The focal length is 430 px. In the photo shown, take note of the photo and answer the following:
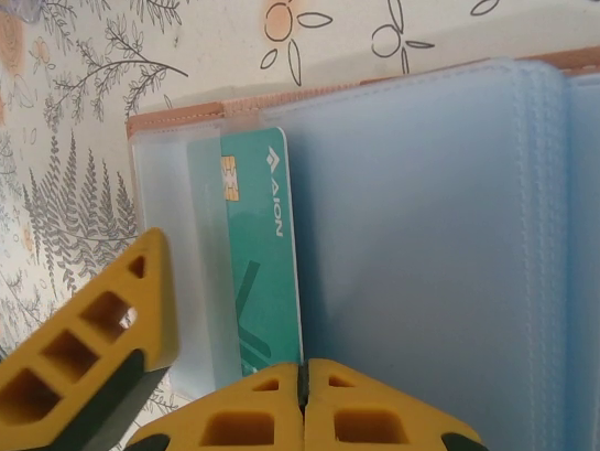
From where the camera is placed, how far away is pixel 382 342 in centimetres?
9.8

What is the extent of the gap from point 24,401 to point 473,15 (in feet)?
0.405

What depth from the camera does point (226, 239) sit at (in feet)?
0.396

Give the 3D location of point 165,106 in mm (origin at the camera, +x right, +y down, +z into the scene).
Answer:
(-45, -40, 146)

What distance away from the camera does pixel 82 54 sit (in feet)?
0.584

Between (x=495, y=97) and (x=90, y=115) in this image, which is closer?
(x=495, y=97)

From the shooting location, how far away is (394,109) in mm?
86

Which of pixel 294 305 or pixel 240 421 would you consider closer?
pixel 240 421

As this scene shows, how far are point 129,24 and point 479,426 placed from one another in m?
0.160

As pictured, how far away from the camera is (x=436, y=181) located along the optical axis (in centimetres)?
8.2

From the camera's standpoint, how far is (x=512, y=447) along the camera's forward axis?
8.3 centimetres

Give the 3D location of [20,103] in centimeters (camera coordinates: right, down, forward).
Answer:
(-15.3, -6.7, 23.6)

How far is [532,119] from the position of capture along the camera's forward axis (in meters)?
0.070

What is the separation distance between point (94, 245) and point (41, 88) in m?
0.083

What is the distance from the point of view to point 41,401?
0.101 meters

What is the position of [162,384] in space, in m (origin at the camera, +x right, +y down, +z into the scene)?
(-0.060, 0.069, 0.187)

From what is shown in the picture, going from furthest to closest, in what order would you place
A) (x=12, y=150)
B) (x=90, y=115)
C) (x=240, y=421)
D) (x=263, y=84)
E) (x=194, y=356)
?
(x=12, y=150) → (x=90, y=115) → (x=194, y=356) → (x=263, y=84) → (x=240, y=421)

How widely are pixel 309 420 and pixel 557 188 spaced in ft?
0.179

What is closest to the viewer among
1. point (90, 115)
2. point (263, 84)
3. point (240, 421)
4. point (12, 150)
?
point (240, 421)

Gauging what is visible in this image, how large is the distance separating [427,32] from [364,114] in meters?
0.019

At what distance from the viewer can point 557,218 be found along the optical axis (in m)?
0.071

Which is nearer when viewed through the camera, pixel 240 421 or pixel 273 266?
pixel 240 421

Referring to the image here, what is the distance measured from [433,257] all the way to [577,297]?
0.025 meters
